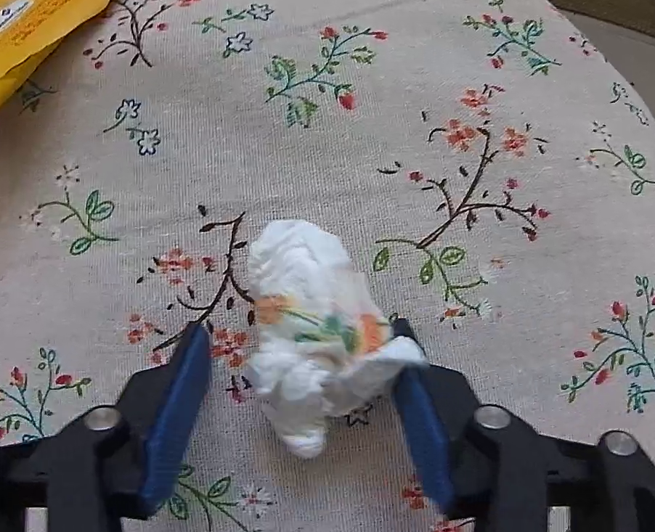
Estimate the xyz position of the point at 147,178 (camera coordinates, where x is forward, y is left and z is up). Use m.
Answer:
(0.133, 0.058, 0.027)

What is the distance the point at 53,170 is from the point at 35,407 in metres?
0.08

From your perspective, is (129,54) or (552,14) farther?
(552,14)

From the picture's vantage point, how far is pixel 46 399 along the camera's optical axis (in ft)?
0.39

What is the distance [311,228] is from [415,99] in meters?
0.07

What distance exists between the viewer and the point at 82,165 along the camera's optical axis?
5.24 inches

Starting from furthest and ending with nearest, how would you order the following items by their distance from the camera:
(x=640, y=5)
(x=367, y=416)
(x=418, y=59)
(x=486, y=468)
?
(x=640, y=5) > (x=418, y=59) > (x=367, y=416) > (x=486, y=468)

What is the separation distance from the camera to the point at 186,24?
14.0 cm

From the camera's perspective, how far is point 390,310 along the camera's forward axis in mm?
128

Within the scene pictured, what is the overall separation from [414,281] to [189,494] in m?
0.09

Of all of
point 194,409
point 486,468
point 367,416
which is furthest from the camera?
point 367,416

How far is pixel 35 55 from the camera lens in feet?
0.38

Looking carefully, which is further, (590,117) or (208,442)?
(590,117)

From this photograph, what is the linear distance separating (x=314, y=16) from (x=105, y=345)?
13.6 cm

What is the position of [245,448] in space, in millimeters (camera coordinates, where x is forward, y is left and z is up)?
(118, 22, -52)

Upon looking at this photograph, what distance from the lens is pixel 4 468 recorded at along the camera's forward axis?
6.3cm

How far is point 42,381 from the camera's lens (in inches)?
4.66

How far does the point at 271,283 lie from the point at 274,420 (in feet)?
0.11

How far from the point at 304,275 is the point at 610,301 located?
105mm

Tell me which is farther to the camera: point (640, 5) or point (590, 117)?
point (640, 5)

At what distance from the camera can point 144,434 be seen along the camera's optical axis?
0.246 ft

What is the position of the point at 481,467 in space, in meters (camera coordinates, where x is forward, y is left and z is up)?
(0.074, -0.029, -0.038)

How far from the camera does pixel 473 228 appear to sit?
134 millimetres
